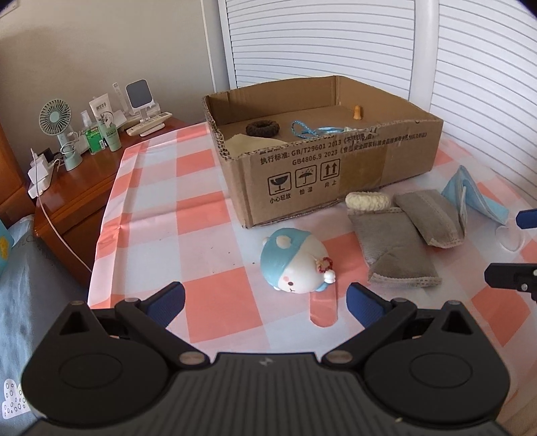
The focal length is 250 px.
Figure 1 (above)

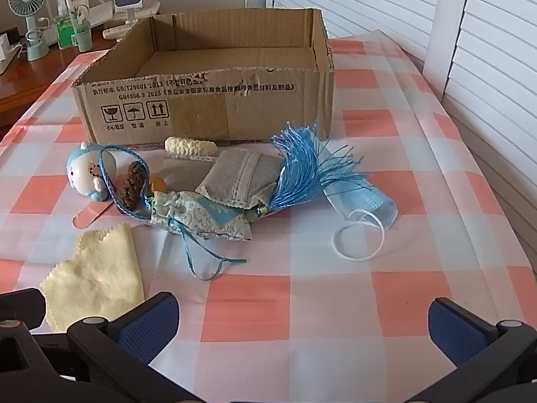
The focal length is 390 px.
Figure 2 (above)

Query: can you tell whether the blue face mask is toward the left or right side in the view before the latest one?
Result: Right.
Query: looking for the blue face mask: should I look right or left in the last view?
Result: Right.
